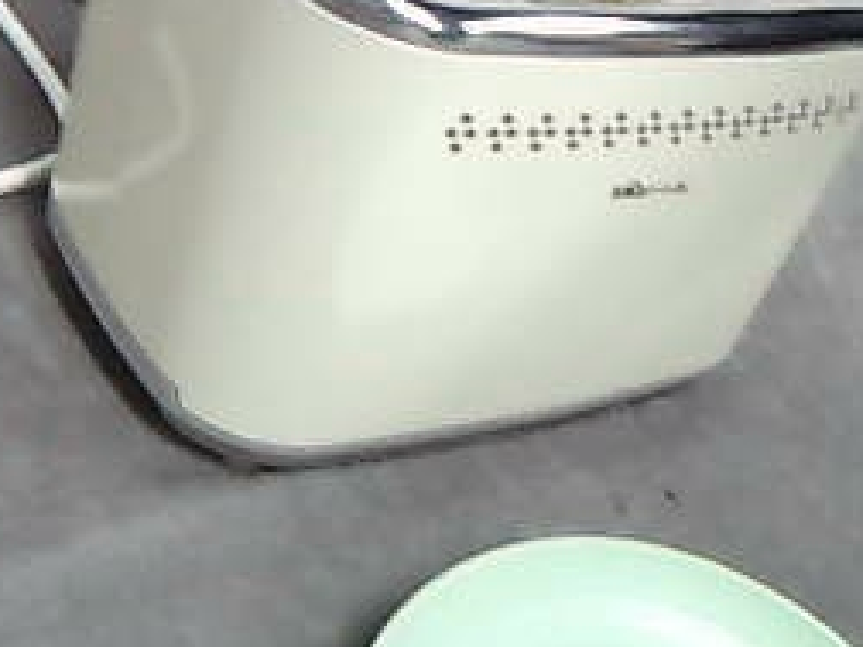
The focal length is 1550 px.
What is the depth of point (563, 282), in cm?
49.1
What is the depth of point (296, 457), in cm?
49.3
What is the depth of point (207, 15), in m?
0.41
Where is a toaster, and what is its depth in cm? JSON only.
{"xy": [395, 186], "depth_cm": 41.9}
